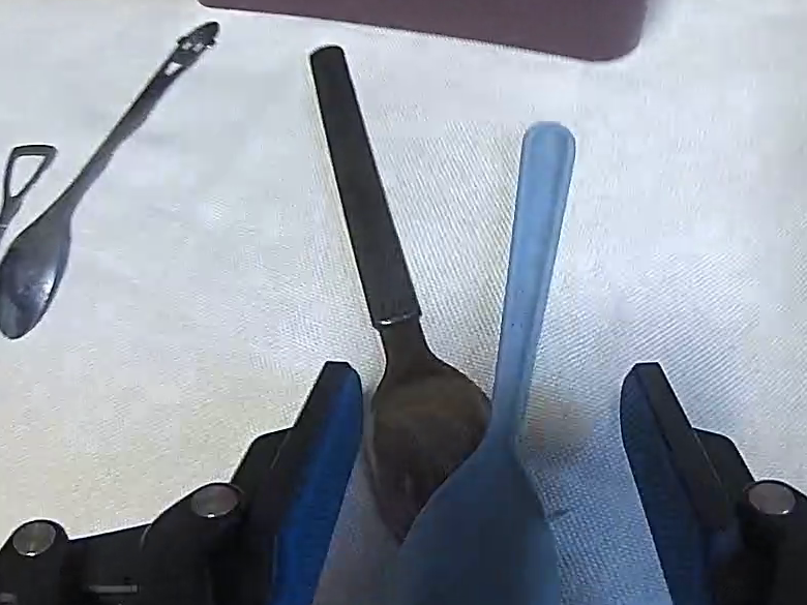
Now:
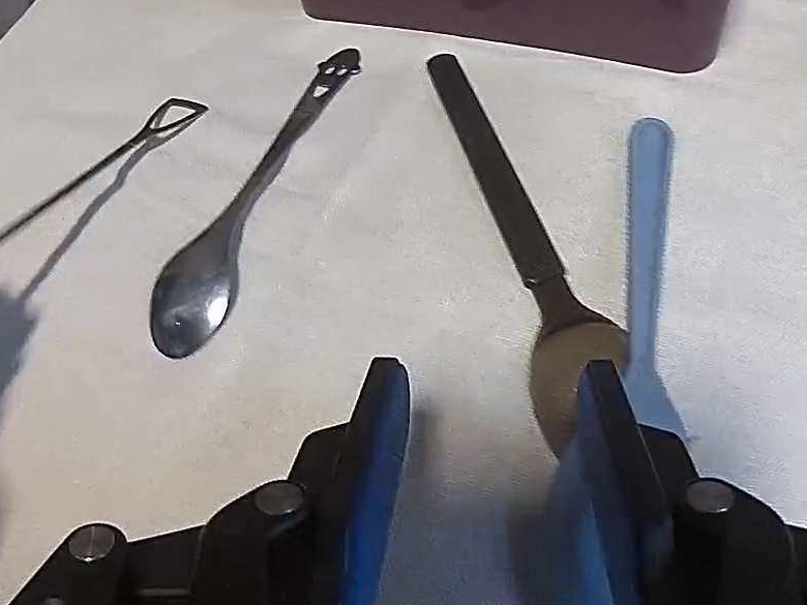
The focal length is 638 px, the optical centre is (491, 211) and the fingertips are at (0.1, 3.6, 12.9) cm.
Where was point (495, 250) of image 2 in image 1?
[350, 283]
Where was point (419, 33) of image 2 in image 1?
[308, 21]
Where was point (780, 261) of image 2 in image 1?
[692, 297]
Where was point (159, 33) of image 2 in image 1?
[59, 29]
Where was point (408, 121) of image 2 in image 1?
[279, 126]
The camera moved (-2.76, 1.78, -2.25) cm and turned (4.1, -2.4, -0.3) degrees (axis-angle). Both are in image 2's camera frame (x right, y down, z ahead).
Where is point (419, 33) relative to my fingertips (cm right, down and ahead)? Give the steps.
In image 1: (308, 21)
Lens distortion: too large to triangulate
Depth ≈ 24.9 cm
Right of the camera ≈ -2.9 cm
Down from the camera ≈ -7.2 cm
From the fingertips = (right, down, depth) - fingertips = (-2.9, -7.2, 24.9) - (0.1, 3.6, 12.9) = (-3.0, -10.8, 12.0) cm
Is that point where the fingertips would close? no
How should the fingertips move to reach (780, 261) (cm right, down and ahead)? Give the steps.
In image 1: (692, 297)
Lens distortion: significant, but it mostly cancels in the depth
With the camera's turn undone = (692, 297) rotated by (-4.1, 2.4, 0.3) degrees = (724, 347)
Shift in y = 347 - 261 = 86 px
Pixels from centre = 347 - 211 = 136 px
Depth = (focal length × move down - pixels from centre × move ahead) / shift = (638 × 1.78 - 136 × (-2.25)) / 86 = (1135.64 - (-306)) / 86 = 1441.64 / 86 = 16.8 cm
Right of the camera ≈ 8.3 cm
Down from the camera ≈ 1.4 cm
From the fingertips = (right, down, depth) - fingertips = (8.3, 1.4, 16.8) - (0.1, 3.6, 12.9) = (8.2, -2.2, 3.9) cm
Is that point where the fingertips would close? no
